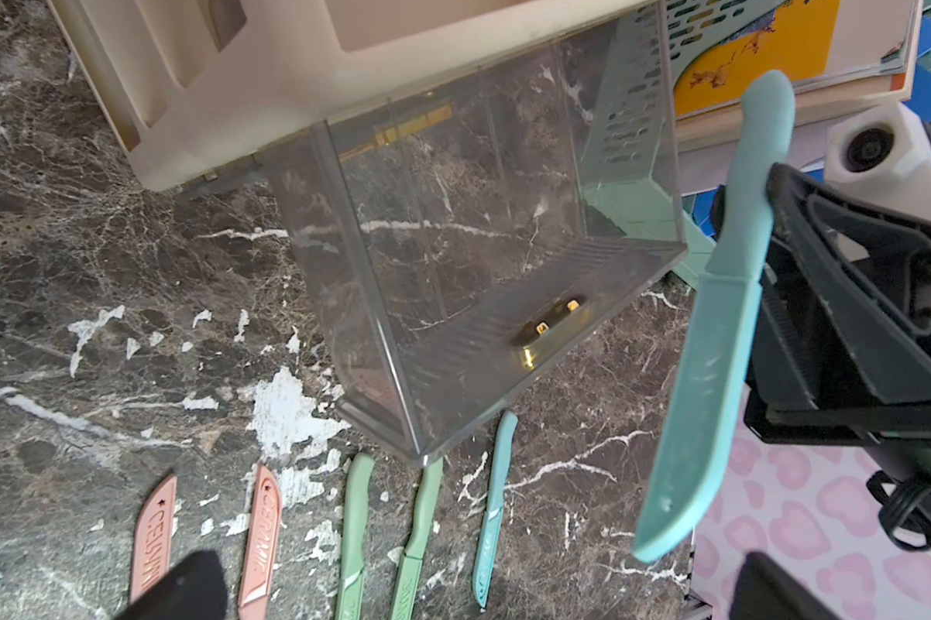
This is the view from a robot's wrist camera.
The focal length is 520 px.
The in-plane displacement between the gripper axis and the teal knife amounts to seven centimetres right and one centimetre up.
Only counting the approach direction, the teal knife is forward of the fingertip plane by seven centimetres.
